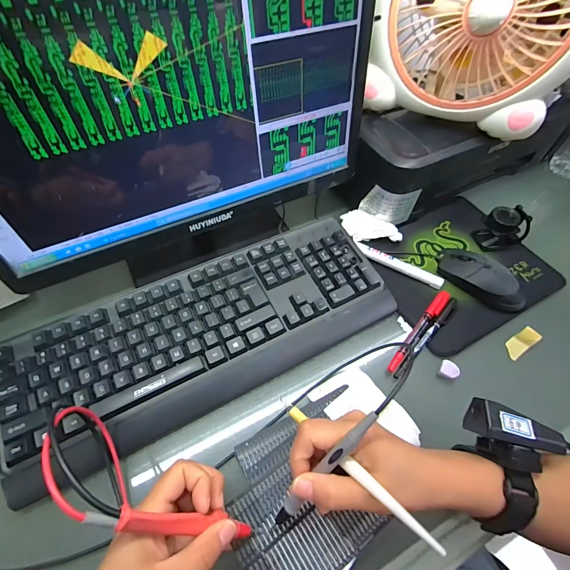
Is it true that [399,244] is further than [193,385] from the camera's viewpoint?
Yes

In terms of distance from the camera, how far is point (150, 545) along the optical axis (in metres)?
0.21

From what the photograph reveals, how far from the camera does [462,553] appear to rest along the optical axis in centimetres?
29.6

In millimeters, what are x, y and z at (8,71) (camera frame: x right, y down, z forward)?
(-204, -157, 235)

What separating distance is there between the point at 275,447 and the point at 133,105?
341 mm

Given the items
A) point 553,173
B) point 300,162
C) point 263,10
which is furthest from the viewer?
point 553,173

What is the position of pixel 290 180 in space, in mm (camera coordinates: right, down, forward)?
(8, -138, 423)

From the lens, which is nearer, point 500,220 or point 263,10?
point 263,10

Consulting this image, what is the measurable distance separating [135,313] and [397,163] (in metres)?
0.37

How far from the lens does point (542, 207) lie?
67.7cm

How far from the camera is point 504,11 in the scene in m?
0.32

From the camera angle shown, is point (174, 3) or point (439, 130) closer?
point (174, 3)

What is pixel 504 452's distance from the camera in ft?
0.86

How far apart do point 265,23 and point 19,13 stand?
188mm

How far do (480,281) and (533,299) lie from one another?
8.5 cm

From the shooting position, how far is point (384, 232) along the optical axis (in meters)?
0.47

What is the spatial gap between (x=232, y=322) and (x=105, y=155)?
58.3cm

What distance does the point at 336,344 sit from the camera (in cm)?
39.2

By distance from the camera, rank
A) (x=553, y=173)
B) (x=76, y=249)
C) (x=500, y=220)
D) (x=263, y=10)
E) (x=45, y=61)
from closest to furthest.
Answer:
(x=45, y=61)
(x=263, y=10)
(x=76, y=249)
(x=500, y=220)
(x=553, y=173)

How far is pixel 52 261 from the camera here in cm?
33.9

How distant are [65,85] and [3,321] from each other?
0.30m

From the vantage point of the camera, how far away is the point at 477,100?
15.62 inches

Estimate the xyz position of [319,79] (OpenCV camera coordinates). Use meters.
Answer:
(0.037, -0.226, 0.350)
